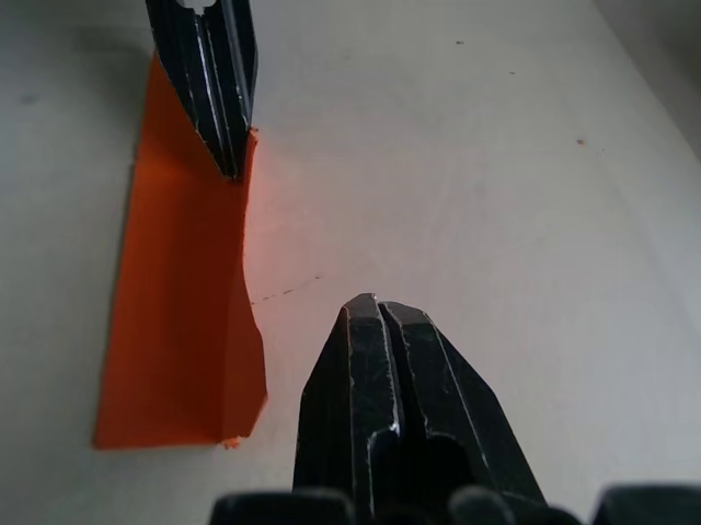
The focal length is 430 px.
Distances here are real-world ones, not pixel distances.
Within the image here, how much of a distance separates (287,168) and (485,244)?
0.081 meters

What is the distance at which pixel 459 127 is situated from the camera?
0.611 ft

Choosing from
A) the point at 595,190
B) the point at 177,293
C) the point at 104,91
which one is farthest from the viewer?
the point at 595,190

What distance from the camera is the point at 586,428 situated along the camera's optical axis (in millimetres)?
143

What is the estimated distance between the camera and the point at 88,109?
15.5cm

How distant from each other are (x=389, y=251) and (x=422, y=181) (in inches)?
1.39

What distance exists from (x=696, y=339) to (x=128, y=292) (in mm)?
212

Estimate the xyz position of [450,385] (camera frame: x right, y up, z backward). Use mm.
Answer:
(16, -20, -67)

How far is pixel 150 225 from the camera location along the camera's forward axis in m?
0.143

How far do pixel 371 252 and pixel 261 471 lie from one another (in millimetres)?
78

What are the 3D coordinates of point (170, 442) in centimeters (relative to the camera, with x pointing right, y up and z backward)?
(-5.0, -5.1, -11.8)

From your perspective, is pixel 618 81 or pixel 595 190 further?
pixel 618 81

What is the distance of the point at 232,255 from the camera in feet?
0.470

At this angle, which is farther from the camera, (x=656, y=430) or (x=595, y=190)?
(x=595, y=190)

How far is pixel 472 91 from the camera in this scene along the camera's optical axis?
19.7 centimetres

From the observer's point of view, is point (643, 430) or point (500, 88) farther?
point (500, 88)

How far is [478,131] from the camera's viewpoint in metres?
0.188

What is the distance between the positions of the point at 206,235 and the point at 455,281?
3.49 inches

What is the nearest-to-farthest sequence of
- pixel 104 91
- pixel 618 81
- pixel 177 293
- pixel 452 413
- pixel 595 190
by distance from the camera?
pixel 452 413 → pixel 177 293 → pixel 104 91 → pixel 595 190 → pixel 618 81

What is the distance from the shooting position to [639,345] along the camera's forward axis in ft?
0.531

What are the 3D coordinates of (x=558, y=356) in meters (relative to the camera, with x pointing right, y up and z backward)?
(0.074, -0.035, -0.152)

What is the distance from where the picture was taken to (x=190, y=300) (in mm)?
135

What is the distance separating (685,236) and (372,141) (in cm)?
14.9
